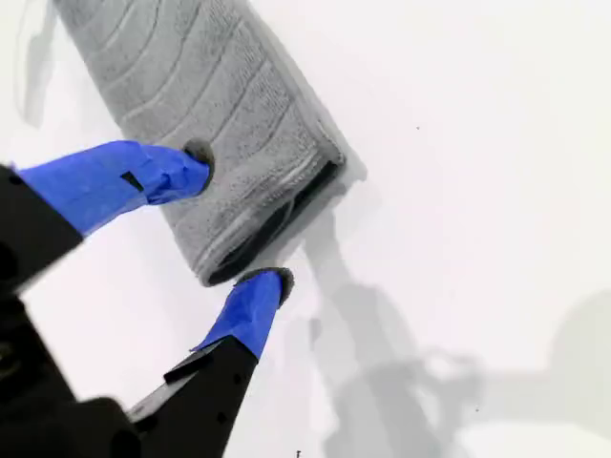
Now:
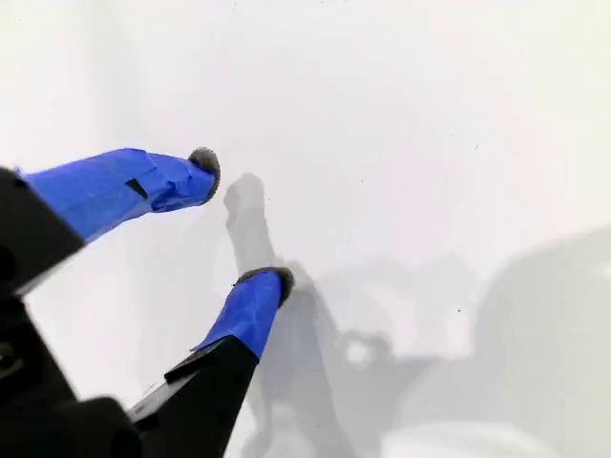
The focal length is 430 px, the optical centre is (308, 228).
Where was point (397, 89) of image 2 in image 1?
[369, 247]
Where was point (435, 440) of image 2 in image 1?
out of view
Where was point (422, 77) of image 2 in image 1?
[384, 237]
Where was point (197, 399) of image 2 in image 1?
on the gripper
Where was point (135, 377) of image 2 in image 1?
out of view
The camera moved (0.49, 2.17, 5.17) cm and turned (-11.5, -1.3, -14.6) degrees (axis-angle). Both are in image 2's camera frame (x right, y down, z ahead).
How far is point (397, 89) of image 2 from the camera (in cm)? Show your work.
In image 1: (369, 247)
Lens distortion: small
Corrected for the turn = (369, 247) rotated by (11.5, 1.3, 14.6) degrees = (384, 177)
Disparity in y = 177 - 89 = 88 px
Pixels from centre = 177 - 228 = -51 px
Depth = (focal length × move down - pixels from centre × move ahead) / disparity = (430 × 2.17 - (-51) × 5.17) / 88 = (933.1 - (-263.67)) / 88 = 1196.77 / 88 = 13.6 cm
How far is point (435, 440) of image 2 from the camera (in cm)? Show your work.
In image 1: out of view, so can't triangulate
Depth ≈ 13.9 cm
